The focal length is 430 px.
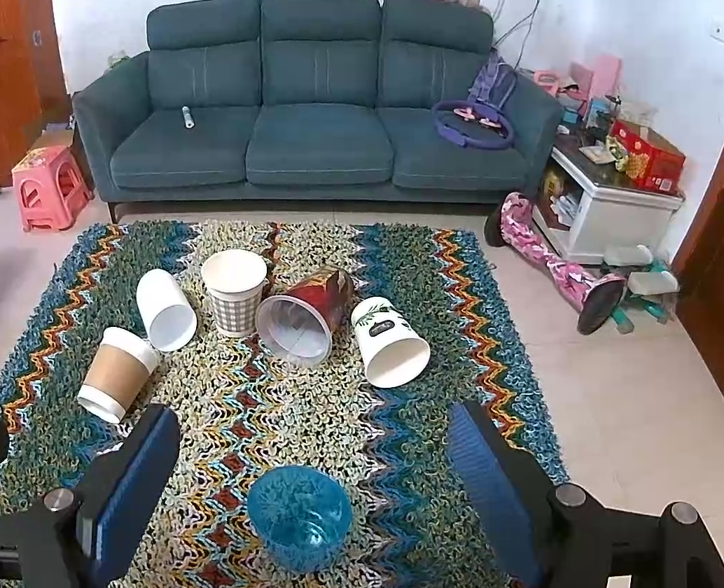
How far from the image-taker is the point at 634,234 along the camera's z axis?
163.3 centimetres

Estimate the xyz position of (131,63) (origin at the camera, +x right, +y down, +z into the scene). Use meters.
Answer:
(-1.096, -1.143, 1.678)

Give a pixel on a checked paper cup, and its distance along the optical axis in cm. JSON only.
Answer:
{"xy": [233, 292], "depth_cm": 43.2}

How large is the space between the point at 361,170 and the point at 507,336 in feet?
3.937

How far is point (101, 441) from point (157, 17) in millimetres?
2069

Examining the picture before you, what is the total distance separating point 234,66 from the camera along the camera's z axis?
1795mm

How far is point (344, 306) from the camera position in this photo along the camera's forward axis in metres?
0.494

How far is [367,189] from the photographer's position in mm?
1657

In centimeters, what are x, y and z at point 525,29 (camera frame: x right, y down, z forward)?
(95.1, -145.5, 196.2)

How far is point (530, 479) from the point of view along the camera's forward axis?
0.088 metres

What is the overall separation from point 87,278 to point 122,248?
0.082m

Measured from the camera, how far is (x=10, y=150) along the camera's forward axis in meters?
1.792

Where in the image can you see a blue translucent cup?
(300,517)

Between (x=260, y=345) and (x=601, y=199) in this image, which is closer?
(x=260, y=345)

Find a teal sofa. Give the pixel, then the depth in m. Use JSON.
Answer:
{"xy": [316, 108], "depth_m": 1.904}

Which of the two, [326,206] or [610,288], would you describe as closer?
[610,288]

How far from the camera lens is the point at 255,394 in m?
0.432

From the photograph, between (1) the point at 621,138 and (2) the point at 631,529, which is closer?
(2) the point at 631,529

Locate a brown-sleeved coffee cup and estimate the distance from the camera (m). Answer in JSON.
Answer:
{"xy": [115, 374], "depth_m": 0.369}

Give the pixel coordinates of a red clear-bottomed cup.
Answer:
(306,314)

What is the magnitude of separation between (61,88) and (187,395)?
8.049 feet

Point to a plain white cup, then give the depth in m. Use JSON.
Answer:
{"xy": [166, 311], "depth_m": 0.430}

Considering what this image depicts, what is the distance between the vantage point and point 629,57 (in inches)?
69.10
